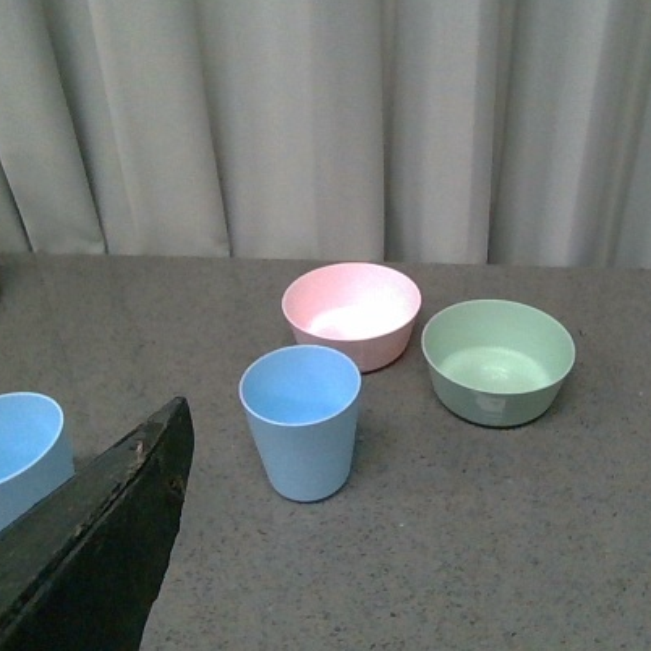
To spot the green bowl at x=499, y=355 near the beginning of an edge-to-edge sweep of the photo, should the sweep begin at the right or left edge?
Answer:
Right
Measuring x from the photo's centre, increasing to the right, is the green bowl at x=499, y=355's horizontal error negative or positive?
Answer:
Positive
